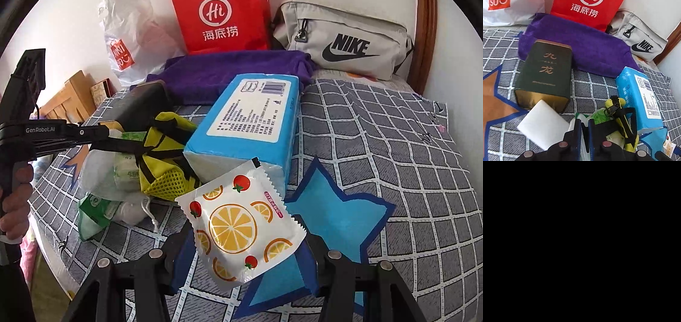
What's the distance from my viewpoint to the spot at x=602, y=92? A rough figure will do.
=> Maybe 26cm.
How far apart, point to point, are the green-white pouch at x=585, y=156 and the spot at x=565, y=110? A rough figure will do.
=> Estimated: 10cm.
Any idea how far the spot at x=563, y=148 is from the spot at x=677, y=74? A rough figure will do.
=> It's about 77cm.
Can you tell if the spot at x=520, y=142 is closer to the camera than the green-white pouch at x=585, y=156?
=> no
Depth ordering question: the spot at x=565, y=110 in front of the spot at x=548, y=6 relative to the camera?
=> yes
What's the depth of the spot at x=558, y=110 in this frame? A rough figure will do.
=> About 17cm.
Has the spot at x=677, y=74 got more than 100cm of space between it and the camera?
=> no
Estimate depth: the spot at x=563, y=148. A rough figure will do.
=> That's 7cm.
